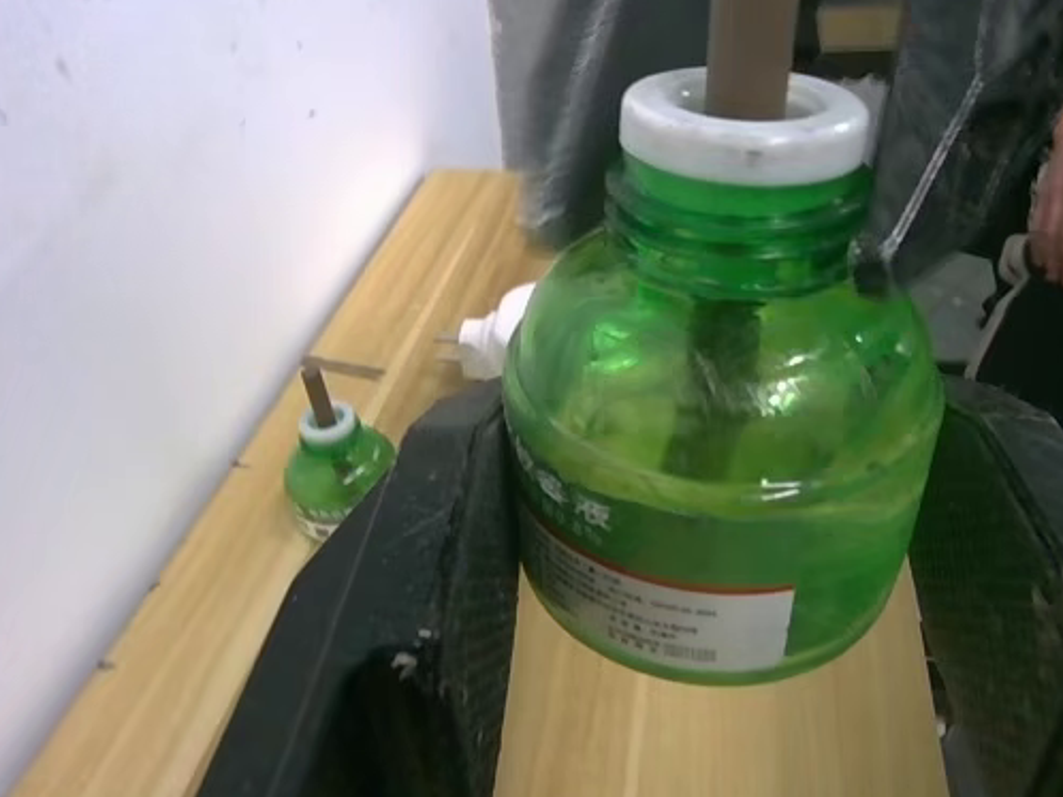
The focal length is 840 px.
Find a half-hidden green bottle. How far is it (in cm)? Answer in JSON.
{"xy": [726, 415], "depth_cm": 6.8}
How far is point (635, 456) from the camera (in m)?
0.069
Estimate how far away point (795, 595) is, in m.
0.073
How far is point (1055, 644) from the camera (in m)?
0.061
